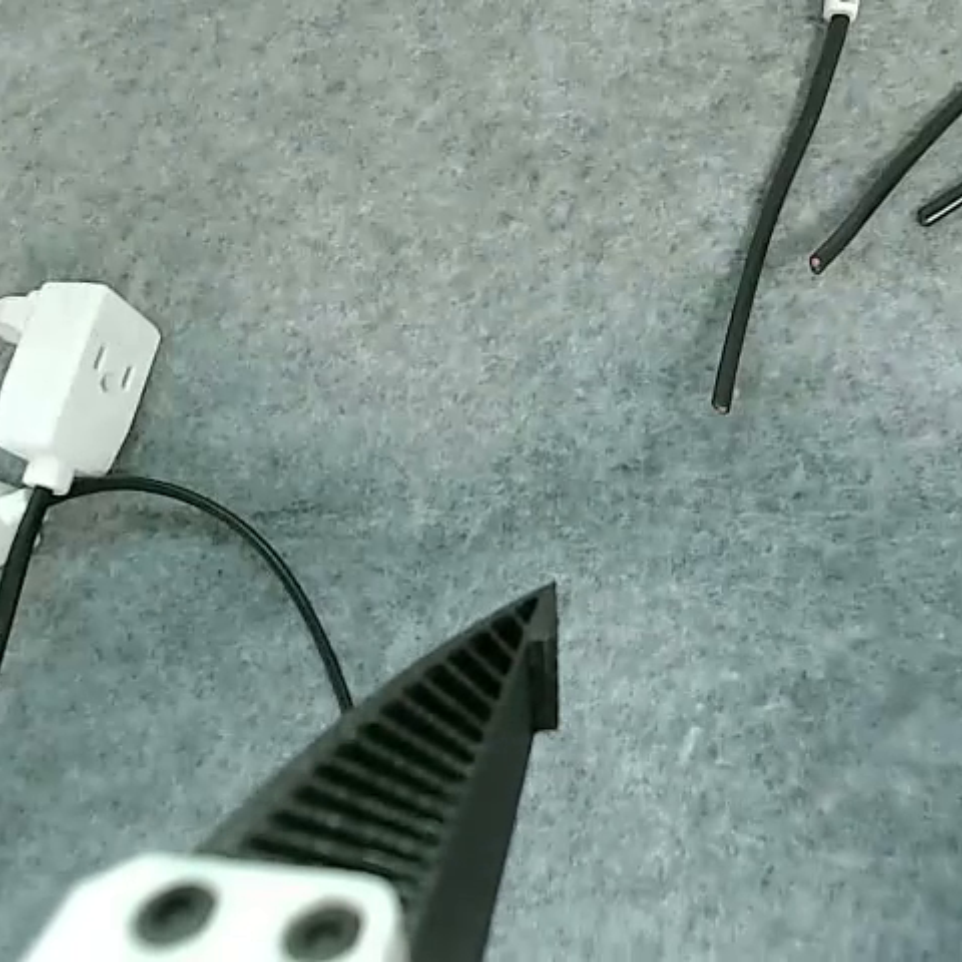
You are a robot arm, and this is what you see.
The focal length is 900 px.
Input: Longest visible extent of the small white plug @ column 85, row 351 in mm?
Output: 56 millimeters
Input: I'd like the distance from the camera to the small white plug @ column 85, row 351. (Unit: mm)
Output: 239 millimeters
